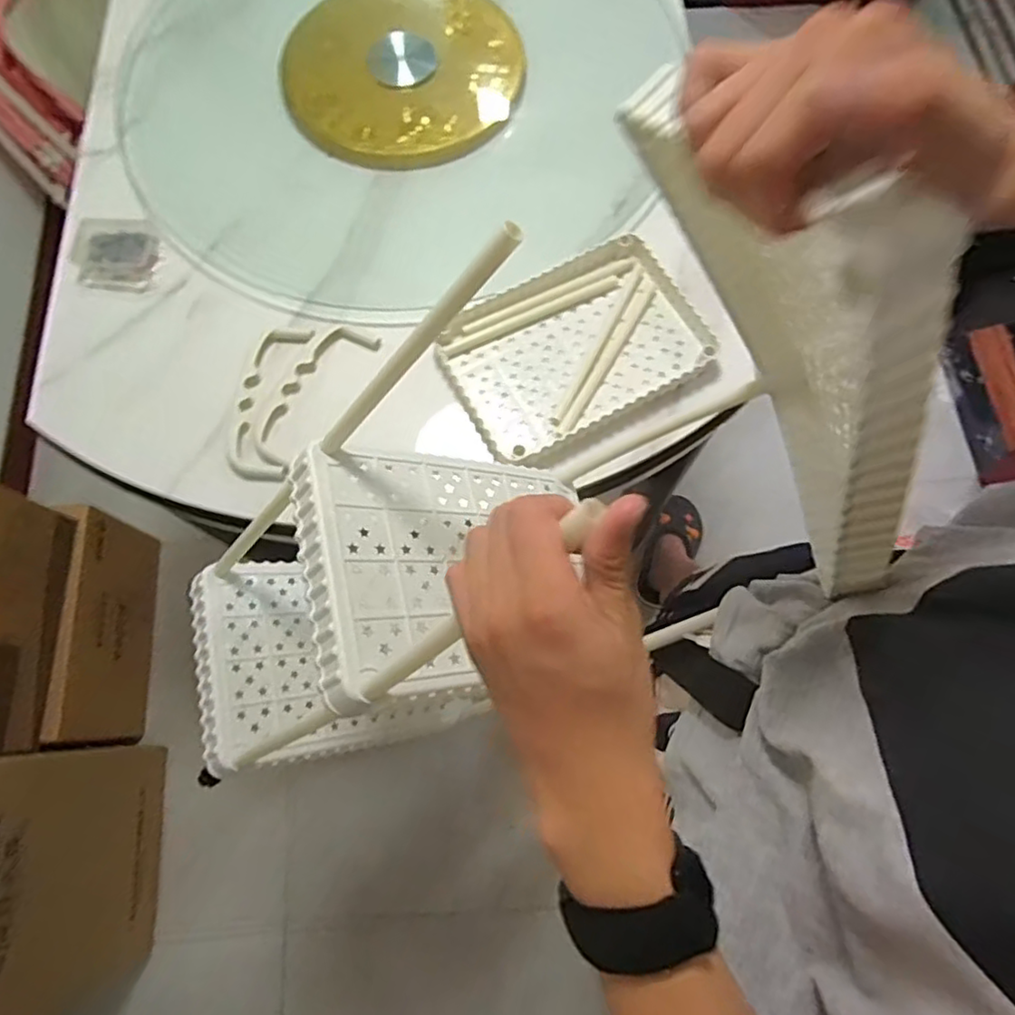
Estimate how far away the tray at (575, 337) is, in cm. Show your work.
Opposite edges: (462, 407), (679, 291)
True size ≈ 28.6 cm
Apparent size = √((679 − 462)² + (407 − 291)²) = 246 px
Focal length ≈ 640 px
Depth = focal length × true size / apparent size = 640 × 28.6 / 246 = 74.4 cm
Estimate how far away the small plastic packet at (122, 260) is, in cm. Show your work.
Opposite edges: (71, 255), (162, 255)
True size ≈ 11.4 cm
Apparent size = 162 − 71 = 91 px
Depth = focal length × true size / apparent size = 640 × 11.4 / 91 = 80.2 cm
